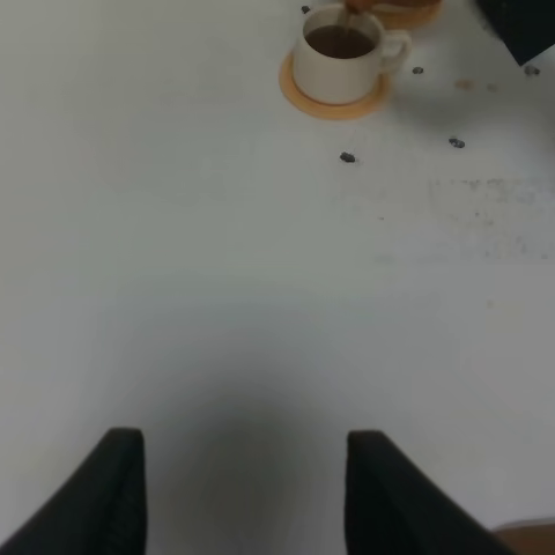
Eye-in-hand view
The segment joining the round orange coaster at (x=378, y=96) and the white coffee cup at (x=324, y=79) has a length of 1.9 inches.
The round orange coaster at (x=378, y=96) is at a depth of 18.7 inches.
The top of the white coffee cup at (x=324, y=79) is 1.6 inches above the table.
